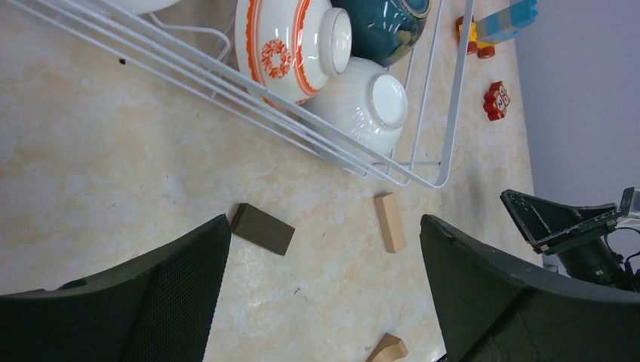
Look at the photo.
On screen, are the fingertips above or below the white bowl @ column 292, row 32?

Below.

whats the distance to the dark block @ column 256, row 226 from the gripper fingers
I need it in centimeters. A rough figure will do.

17 centimeters.

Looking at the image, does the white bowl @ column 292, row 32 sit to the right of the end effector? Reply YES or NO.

NO.

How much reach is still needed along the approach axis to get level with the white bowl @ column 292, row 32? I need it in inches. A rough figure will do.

6 inches.

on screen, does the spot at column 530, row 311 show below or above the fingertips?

Below.

